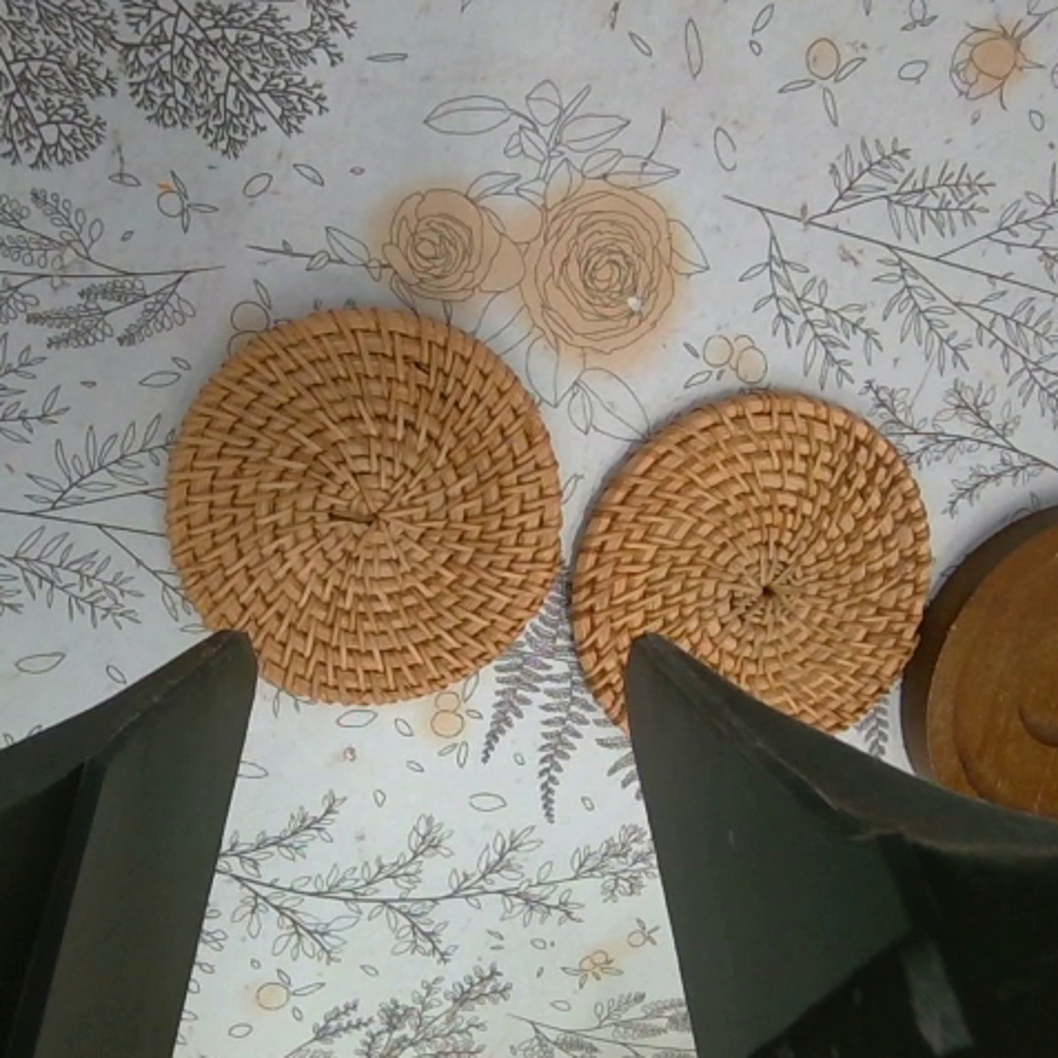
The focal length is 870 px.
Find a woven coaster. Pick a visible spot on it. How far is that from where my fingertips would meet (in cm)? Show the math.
Where the fingertips would meet: pixel (435, 652), depth ≈ 14.9 cm
Woven coaster: pixel (367, 489), depth ≈ 21.0 cm
Ahead = object depth - fingertip depth = 21.0 - 14.9 = 6.1 cm
Right of the fingertips ≈ -1.8 cm
Down from the fingertips ≈ -3.2 cm
Distance = √(ahead² + right² + down²) = √(6.1² + (-1.8)² + (-3.2)²) = 7.1 cm
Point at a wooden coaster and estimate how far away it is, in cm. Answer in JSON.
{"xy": [1032, 697], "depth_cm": 25.9}
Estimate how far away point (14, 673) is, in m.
0.210
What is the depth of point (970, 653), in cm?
24.7
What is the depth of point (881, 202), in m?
0.224
